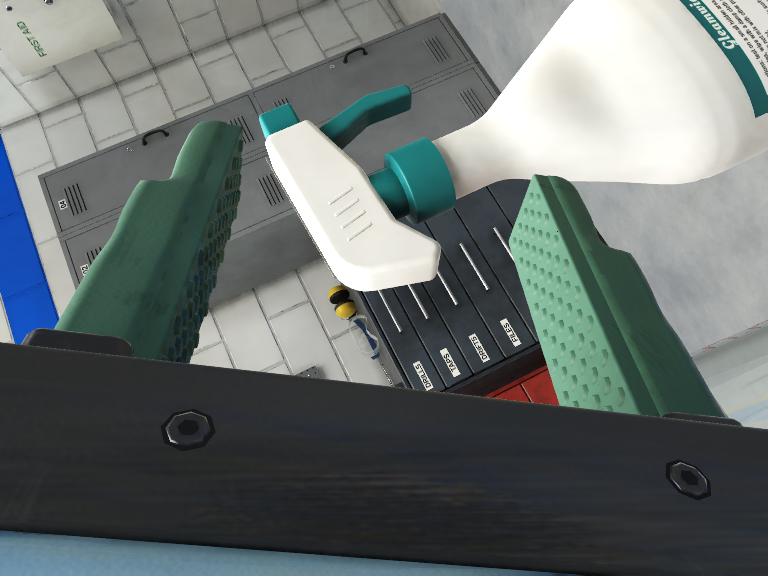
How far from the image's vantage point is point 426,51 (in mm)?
2620

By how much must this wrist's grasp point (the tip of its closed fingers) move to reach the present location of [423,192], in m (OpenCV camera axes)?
(0.016, -0.015, 0.108)

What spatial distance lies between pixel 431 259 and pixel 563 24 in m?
0.127

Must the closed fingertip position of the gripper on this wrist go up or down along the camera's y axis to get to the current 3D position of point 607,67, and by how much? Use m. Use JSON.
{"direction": "up", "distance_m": 0.069}

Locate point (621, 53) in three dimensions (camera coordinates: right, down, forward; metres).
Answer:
(0.099, -0.098, 0.267)

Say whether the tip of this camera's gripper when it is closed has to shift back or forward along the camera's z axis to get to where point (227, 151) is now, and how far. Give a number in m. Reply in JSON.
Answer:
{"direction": "back", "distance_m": 0.021}

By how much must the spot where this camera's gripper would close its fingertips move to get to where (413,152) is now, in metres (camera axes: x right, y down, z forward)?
(0.012, -0.032, 0.111)

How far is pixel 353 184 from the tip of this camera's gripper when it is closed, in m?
0.112

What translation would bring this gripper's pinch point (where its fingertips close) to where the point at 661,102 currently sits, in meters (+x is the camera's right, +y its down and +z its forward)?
(0.113, -0.052, 0.109)

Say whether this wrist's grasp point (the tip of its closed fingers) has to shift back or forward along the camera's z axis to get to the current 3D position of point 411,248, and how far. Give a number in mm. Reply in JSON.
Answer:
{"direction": "forward", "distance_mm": 100}

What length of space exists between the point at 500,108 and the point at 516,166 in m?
0.025

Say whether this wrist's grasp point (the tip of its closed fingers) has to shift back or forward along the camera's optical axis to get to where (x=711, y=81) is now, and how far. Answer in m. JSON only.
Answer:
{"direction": "forward", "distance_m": 0.107}

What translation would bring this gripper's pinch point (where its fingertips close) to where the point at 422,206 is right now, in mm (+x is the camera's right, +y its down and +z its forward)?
(16, -10, 111)

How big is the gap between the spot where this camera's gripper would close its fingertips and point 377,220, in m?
0.104

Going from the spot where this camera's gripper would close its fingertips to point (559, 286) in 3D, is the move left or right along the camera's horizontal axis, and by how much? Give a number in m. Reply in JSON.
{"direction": "right", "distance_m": 0.034}

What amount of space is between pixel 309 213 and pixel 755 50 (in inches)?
7.66

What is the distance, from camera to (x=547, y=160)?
268mm

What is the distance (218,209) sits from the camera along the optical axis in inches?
4.62

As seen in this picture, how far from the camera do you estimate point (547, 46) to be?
0.920 ft

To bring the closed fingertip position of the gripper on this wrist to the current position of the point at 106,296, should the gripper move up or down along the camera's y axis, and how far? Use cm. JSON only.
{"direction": "down", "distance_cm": 2.5}
